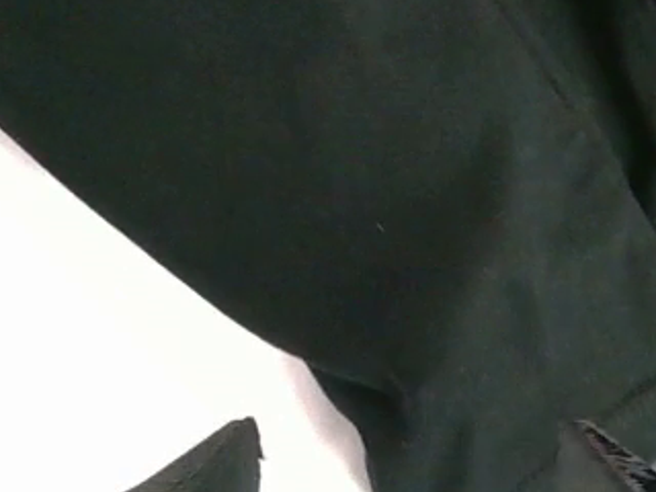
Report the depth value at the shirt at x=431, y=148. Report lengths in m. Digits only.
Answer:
0.181
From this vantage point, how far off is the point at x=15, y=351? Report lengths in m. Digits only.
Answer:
0.196
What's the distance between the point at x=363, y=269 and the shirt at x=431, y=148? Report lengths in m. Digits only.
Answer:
0.032
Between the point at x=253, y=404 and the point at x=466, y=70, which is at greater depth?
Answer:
point at x=253, y=404
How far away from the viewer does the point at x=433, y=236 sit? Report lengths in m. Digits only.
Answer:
0.185
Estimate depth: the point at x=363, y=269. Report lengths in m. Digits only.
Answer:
0.186
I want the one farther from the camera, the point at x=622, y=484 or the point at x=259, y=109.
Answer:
point at x=259, y=109
